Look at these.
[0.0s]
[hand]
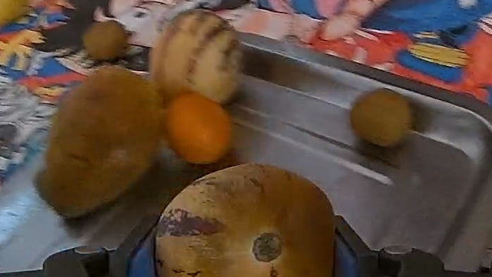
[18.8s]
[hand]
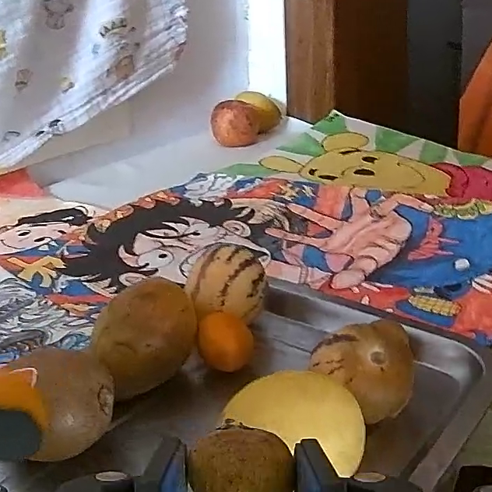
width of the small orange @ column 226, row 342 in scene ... 3.0 cm
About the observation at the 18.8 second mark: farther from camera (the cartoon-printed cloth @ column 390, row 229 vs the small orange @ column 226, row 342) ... the cartoon-printed cloth
